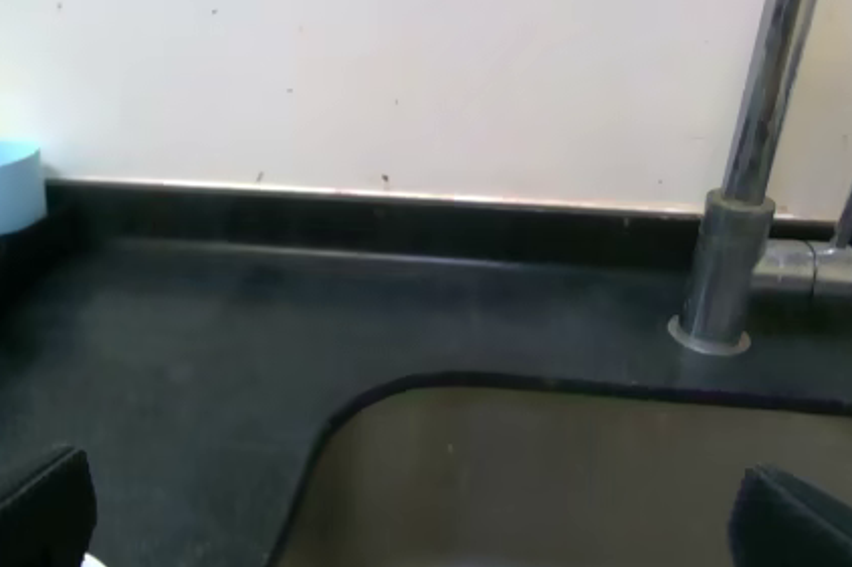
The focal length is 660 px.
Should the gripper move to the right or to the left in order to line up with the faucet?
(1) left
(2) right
2
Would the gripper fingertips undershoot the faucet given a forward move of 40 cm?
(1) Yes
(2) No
2
